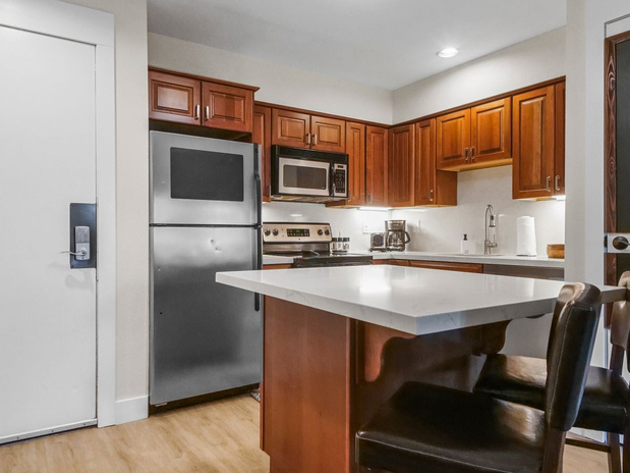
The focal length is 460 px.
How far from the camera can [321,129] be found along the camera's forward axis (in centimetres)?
434

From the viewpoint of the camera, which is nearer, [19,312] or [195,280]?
[19,312]

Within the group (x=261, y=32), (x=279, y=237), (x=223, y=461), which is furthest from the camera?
(x=279, y=237)

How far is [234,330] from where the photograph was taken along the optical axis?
10.3ft

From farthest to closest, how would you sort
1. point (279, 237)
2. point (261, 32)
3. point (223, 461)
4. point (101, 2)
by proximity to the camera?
point (279, 237), point (261, 32), point (101, 2), point (223, 461)

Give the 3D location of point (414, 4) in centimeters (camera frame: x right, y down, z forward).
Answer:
(63, -148, 303)

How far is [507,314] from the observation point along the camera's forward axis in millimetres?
1068

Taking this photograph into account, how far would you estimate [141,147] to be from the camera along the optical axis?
2.80 meters

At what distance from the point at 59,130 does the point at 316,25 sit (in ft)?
6.18

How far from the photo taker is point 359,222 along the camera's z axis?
4916mm

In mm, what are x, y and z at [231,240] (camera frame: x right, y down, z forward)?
(-581, 28, 3146)

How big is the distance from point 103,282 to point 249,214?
3.52 feet

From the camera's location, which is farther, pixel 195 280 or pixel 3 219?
pixel 195 280

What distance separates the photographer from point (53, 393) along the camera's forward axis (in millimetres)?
2479

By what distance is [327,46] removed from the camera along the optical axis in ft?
12.3

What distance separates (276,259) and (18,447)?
6.49 ft

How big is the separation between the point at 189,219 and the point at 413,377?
6.24 feet

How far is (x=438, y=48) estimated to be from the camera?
3797 millimetres

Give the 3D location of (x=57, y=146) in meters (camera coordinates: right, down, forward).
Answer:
(-1.43, -0.50, 2.50)

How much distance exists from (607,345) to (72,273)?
2.98m

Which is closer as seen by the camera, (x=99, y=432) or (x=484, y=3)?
(x=99, y=432)

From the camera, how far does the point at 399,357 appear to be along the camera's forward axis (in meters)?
1.54

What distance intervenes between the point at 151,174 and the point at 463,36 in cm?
252
